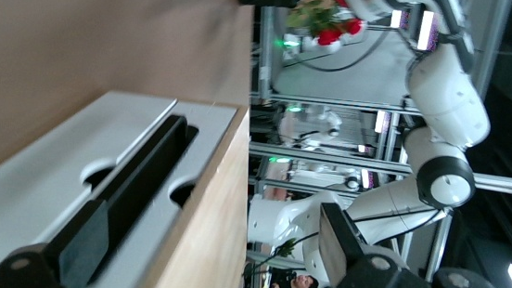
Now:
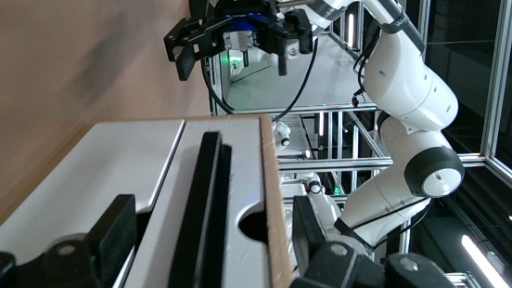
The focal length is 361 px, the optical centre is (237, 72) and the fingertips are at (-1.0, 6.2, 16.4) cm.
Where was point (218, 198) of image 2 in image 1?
[165, 167]
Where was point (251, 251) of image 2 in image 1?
[170, 211]
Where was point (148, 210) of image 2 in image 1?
[112, 166]
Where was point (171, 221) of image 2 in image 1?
[114, 176]
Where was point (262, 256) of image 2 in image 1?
[174, 216]
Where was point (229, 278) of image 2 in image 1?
[142, 226]
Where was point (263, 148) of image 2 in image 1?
[225, 135]
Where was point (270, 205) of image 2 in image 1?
[201, 181]
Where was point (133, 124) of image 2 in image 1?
[136, 96]
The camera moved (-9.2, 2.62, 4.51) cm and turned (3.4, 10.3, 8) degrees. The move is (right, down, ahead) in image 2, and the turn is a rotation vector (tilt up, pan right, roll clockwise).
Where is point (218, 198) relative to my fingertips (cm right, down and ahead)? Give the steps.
Match in image 1: (165, 167)
Lens distortion: small
With the camera's turn undone = (165, 167) rotated by (-3.4, -10.3, -8) degrees = (109, 210)
Disparity in x = 109 − 218 = -109 px
Pixels from centre = 109 − 237 = -128 px
Depth = (focal length × move right − pixels from centre × move ahead) / disparity = (361 × (-9.2) − (-128) × 4.51) / (-109) = (-3321.2 − (-577.28)) / (-109) = -2743.92 / (-109) = 25.2 cm
Right of the camera = (x − centre x) × depth / focal length = (218 − 237) × 25.2 / 361 = -1.3 cm
Down from the camera = (y − centre y) × depth / focal length = (198 − 72) × 25.2 / 361 = 8.8 cm
From the fingertips = (right, down, depth) − fingertips = (-1.3, 8.8, 25.2) − (-1.0, 6.2, 16.4) = (-0.3, 2.6, 8.8) cm
If I closed now, would that point be between the fingertips? no
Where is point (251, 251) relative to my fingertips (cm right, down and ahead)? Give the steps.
Match in image 1: (170, 211)
Lens distortion: small
With the camera's turn undone = (170, 211) rotated by (-3.4, -10.3, -8) degrees = (121, 257)
Disparity in x = 121 − 251 = -130 px
Pixels from centre = 121 − 237 = -116 px
Depth = (focal length × move right − pixels from centre × move ahead) / disparity = (361 × (-9.2) − (-116) × 4.51) / (-130) = (-3321.2 − (-523.16)) / (-130) = -2798.04 / (-130) = 21.5 cm
Right of the camera = (x − centre x) × depth / focal length = (251 − 237) × 21.5 / 361 = 0.8 cm
Down from the camera = (y − centre y) × depth / focal length = (251 − 72) × 21.5 / 361 = 10.7 cm
From the fingertips = (right, down, depth) − fingertips = (0.8, 10.7, 21.5) − (-1.0, 6.2, 16.4) = (1.8, 4.5, 5.1) cm
If I closed now, would that point be between the fingertips? no
